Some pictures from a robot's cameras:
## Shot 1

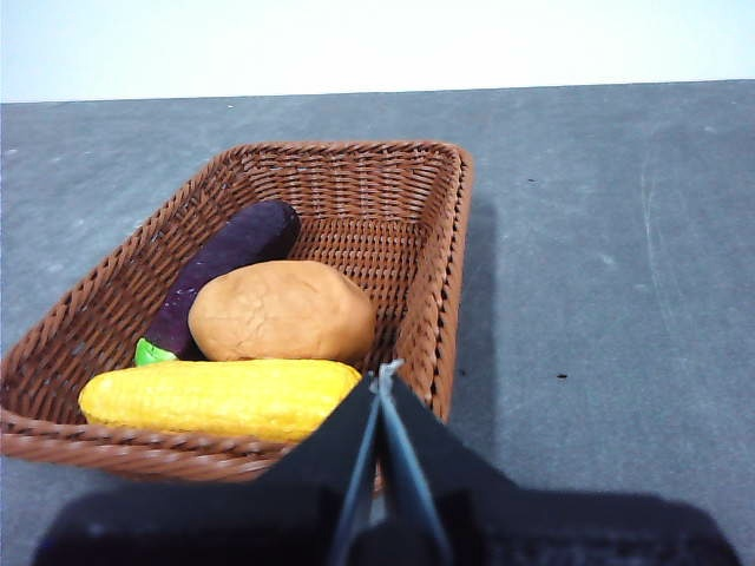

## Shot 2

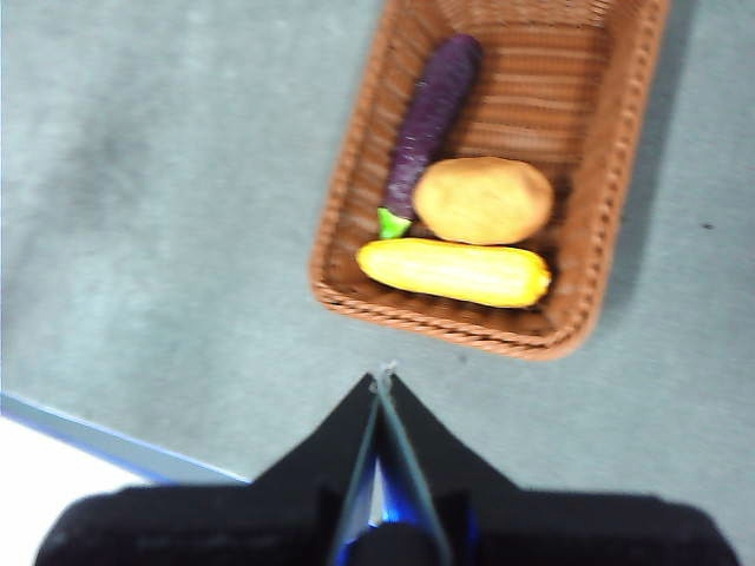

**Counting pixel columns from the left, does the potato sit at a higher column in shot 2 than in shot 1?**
yes

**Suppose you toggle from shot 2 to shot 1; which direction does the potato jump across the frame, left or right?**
left

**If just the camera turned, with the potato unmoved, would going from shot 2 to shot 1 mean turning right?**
yes

